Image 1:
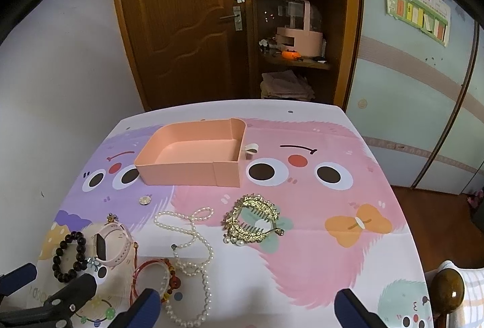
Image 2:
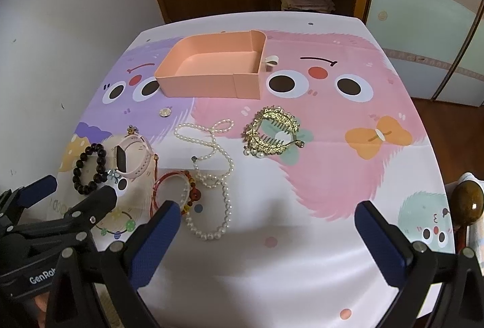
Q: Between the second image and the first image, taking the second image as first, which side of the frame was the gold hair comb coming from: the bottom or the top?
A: the top
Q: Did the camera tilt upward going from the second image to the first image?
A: yes
